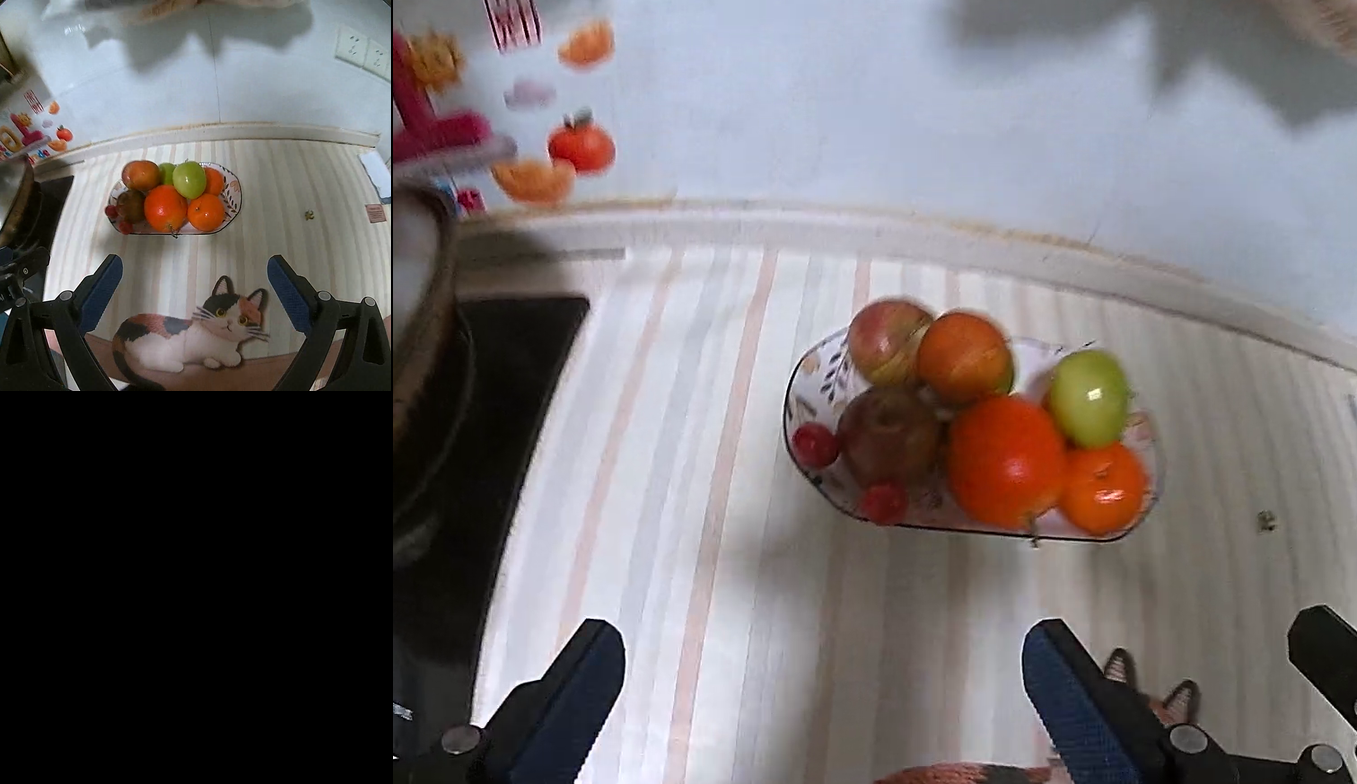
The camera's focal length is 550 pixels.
In this picture, how far from the camera is pixel (428,569)? Report lengths in centimeters. Seen from the camera, pixel (428,569) lies at a depth of 28cm.
How far is pixel (948,121) beyond the black cooktop at (476,490) as seen from the camera? Report lengths in centimeters. Relative to the camera, pixel (948,121) is deeper than the black cooktop at (476,490) by 6cm.
Identify whichever of pixel (434,163) and pixel (1195,769) lies farther from the camera. Between pixel (434,163) and pixel (1195,769), the greater distance from the camera belongs to pixel (434,163).
